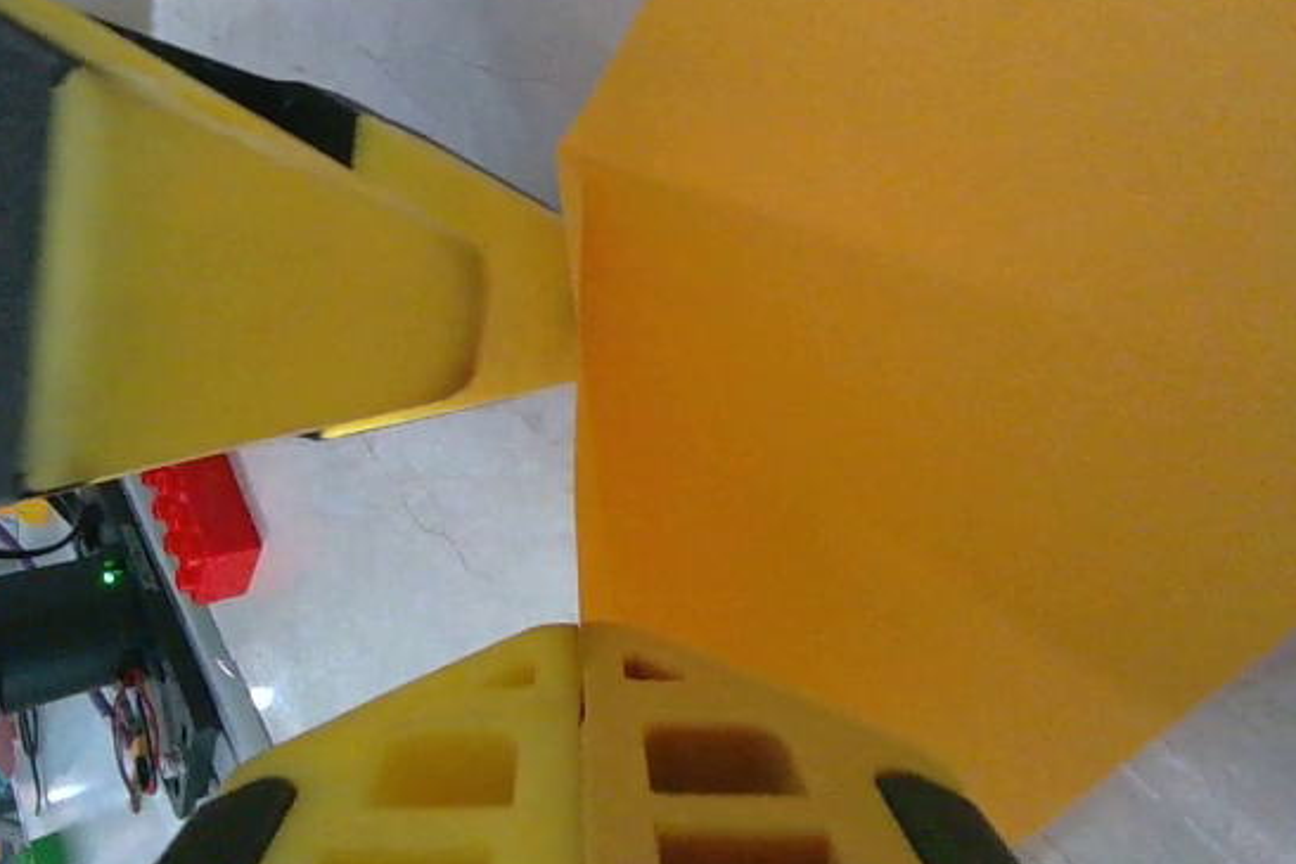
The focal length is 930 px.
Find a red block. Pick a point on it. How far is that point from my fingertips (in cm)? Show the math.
Where the fingertips would meet: at (582, 678), depth ≈ 9.3 cm
Red block: at (212, 538), depth ≈ 32.2 cm
Ahead = object depth − fingertip depth = 32.2 − 9.3 = 22.9 cm
Right of the fingertips ≈ -12.5 cm
Down from the fingertips ≈ 3.8 cm
Distance = √(ahead² + right² + down²) = √(22.9² + (-12.5)² + 3.8²) = 26.4 cm
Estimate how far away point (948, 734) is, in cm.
12.6
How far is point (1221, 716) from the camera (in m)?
0.102
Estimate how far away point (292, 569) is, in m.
0.307
